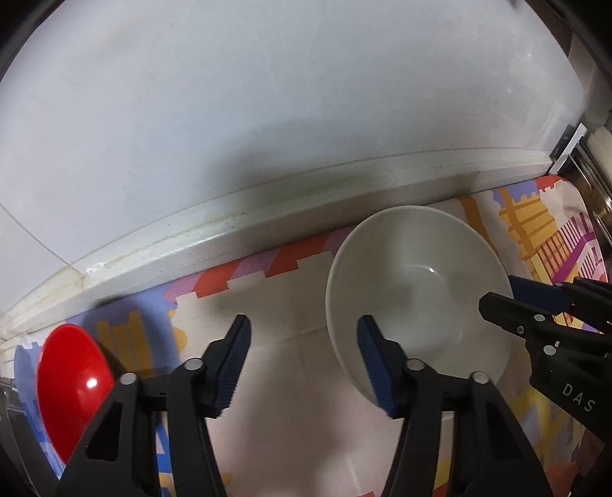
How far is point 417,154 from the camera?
0.153 meters

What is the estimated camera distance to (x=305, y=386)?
0.133 meters

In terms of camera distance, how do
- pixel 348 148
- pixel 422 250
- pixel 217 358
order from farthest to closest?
1. pixel 422 250
2. pixel 348 148
3. pixel 217 358

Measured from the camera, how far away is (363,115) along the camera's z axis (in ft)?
0.368

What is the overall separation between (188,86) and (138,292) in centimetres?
15.2

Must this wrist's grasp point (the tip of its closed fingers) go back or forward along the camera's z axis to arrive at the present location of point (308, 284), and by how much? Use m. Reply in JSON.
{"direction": "forward", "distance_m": 0.026}

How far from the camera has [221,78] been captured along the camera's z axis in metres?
0.072

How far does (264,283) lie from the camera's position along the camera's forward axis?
15.6cm

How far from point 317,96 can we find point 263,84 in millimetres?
28

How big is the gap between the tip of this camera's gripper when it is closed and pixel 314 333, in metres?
0.021

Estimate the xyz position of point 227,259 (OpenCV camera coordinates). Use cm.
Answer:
(-5.3, -0.1, 15.8)

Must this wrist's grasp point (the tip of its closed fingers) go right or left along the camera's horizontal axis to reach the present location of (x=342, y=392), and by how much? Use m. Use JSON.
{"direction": "right", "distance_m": 0.025}

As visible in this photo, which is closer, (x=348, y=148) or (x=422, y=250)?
(x=348, y=148)

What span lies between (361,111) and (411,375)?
13.0cm

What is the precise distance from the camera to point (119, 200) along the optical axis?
10.0 centimetres

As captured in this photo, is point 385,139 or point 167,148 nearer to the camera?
point 167,148

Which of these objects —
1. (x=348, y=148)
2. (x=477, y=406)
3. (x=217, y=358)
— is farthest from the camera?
(x=348, y=148)

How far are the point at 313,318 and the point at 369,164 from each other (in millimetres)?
111

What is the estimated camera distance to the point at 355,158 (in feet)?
0.462

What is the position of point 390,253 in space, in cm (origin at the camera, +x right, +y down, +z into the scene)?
(6.0, -0.4, 15.4)

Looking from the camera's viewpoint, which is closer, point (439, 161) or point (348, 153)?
point (348, 153)

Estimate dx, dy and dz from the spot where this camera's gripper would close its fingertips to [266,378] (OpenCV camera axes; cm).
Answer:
(-2.3, 4.1, 0.4)

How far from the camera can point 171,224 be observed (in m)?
0.132

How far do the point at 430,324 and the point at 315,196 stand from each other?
0.122 metres

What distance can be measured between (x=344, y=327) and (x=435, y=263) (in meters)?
0.093

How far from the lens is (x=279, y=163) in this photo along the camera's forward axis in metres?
0.127

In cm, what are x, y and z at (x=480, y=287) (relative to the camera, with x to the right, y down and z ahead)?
(12.2, 1.9, 12.7)
